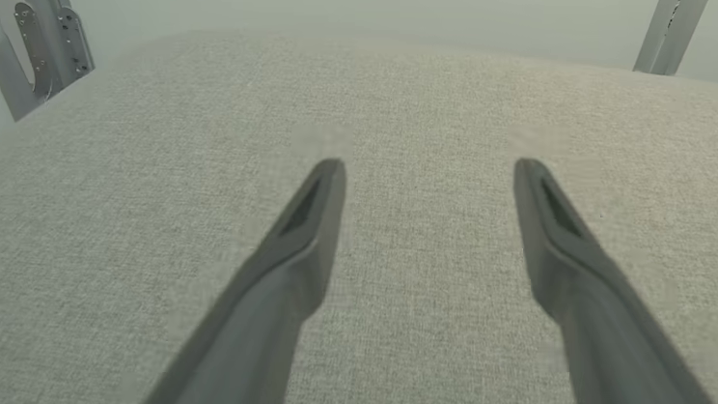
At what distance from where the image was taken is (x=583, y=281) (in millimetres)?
76

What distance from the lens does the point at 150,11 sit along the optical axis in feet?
2.680

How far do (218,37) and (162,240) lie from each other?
29.6 cm

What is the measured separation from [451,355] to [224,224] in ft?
0.439

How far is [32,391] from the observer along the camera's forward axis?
0.660 feet

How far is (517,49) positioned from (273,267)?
2.520 ft

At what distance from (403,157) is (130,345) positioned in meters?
0.174

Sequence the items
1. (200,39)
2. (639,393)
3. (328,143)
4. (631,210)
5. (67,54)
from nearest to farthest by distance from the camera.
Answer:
(639,393), (631,210), (328,143), (200,39), (67,54)

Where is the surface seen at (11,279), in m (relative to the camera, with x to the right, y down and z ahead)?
(-0.162, 0.036, 0.239)

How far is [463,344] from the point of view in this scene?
0.207 m

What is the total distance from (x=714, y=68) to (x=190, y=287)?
0.866m

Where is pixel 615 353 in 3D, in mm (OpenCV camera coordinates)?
(37, 22, 66)

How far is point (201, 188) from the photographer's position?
0.922 ft

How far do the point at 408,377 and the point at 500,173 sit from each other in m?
0.142

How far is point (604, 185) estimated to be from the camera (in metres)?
0.278

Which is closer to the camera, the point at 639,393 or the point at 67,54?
the point at 639,393

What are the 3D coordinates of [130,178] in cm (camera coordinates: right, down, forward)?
(-13.3, -1.5, 29.1)

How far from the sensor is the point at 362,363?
20.4cm

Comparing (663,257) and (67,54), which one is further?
(67,54)

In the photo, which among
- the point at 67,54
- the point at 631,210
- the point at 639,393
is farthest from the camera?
the point at 67,54

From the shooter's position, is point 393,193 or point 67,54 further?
point 67,54

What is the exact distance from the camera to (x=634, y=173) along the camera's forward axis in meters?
0.287

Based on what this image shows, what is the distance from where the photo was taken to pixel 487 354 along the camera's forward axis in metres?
0.204
